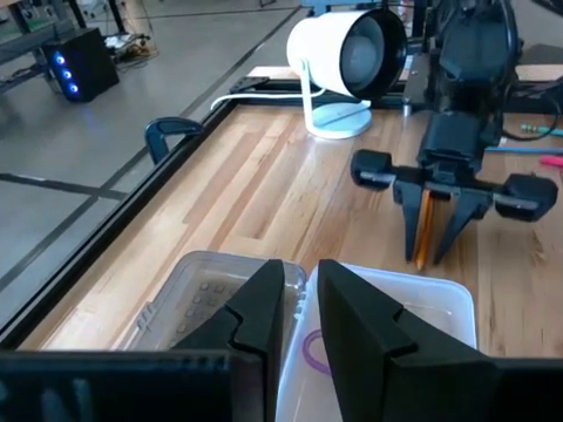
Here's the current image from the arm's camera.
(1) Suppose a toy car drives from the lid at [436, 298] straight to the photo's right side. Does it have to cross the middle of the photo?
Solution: no
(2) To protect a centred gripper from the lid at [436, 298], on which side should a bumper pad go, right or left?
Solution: right
